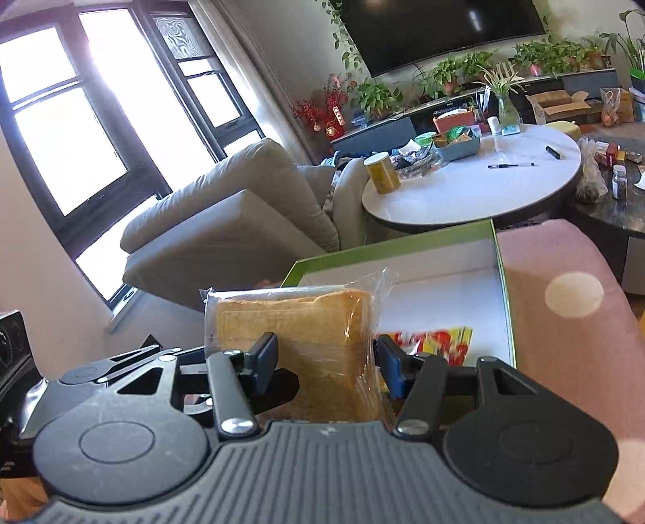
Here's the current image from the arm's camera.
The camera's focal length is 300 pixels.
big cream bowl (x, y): Big cream bowl not found.
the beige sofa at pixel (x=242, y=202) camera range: 0.53 m.
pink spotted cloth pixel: (x=564, y=323)
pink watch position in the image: Not in the image.
